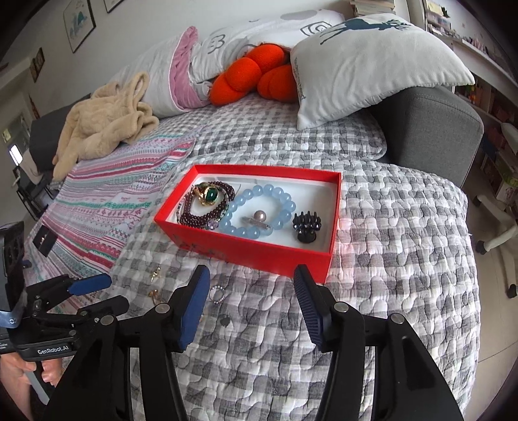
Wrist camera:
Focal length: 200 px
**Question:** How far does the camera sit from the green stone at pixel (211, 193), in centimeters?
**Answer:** around 21.5 cm

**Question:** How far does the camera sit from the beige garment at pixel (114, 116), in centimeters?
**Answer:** around 65.2 cm

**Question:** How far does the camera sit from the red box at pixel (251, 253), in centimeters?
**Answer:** around 17.0 cm

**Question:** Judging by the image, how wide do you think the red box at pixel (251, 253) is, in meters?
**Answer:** around 0.107 m

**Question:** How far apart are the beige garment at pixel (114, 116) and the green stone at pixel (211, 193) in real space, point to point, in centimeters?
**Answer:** around 85.6 cm

